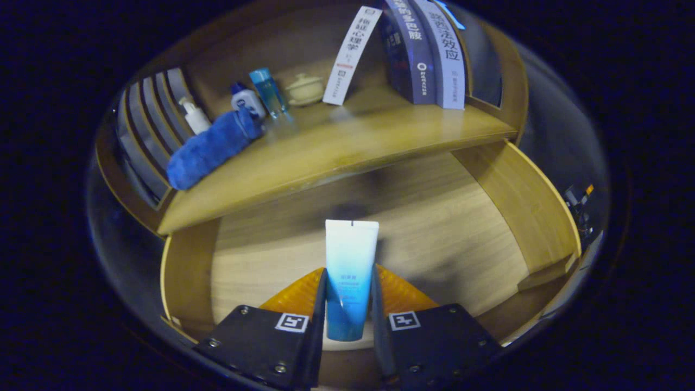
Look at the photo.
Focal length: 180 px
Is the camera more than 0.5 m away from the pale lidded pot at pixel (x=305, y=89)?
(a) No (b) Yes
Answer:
a
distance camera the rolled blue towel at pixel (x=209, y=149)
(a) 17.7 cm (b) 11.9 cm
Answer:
a
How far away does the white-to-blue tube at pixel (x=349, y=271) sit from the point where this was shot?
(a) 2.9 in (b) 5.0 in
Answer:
b
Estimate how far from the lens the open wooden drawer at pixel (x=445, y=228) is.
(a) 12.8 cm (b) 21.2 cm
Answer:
b
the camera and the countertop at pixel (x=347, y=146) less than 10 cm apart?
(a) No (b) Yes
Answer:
a
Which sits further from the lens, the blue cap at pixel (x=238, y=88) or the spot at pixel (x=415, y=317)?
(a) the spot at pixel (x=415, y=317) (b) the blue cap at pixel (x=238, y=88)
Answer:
b
